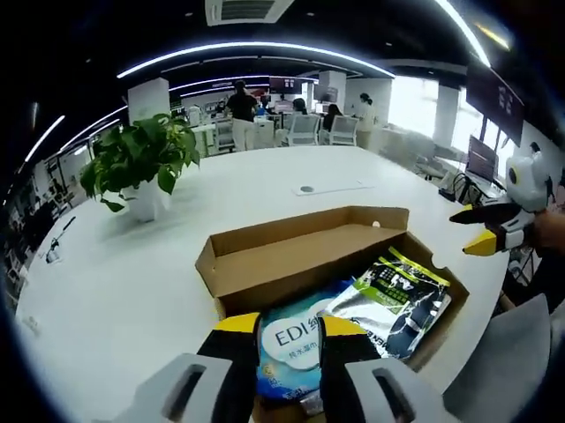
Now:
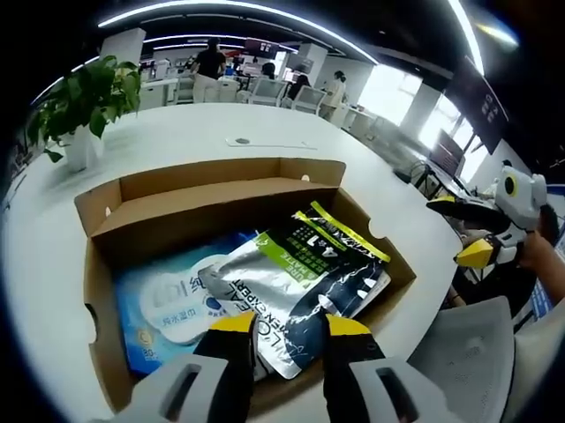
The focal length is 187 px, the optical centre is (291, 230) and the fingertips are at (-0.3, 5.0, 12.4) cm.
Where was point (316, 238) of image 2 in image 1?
[397, 276]
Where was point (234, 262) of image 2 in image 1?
[342, 303]
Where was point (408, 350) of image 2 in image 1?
[468, 351]
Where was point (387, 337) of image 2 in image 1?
[453, 342]
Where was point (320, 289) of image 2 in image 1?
[405, 314]
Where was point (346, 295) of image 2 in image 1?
[423, 315]
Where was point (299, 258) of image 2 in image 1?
[388, 294]
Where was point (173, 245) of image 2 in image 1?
[288, 296]
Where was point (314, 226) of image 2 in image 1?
[394, 267]
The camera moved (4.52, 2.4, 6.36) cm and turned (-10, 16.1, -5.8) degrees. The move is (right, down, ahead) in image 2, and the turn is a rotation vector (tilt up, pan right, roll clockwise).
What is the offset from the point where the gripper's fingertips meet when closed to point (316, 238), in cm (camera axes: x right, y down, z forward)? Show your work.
In image 1: (397, 276)
Lens distortion: too large to triangulate
Depth by eye ≈ 19.6 cm
Right of the camera = (x − centre x) × depth / focal length = (316 − 291) × 19.6 / 187 = 2.6 cm
Down from the camera = (y − centre y) × depth / focal length = (238 − 230) × 19.6 / 187 = 0.8 cm
Offset = (right, down, depth) − fingertips = (2.6, 0.8, 19.6) − (-0.3, 5.0, 12.4) = (2.9, -4.2, 7.2) cm
Between the fingers? no
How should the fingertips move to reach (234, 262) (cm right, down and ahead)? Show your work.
In image 1: (342, 303)
Lens distortion: too large to triangulate
Depth by eye ≈ 16.4 cm
Right of the camera ≈ -5.2 cm
Down from the camera ≈ 2.9 cm
Offset = (right, down, depth) − fingertips = (-5.2, 2.9, 16.4) − (-0.3, 5.0, 12.4) = (-4.9, -2.1, 4.0) cm
Between the fingers? no
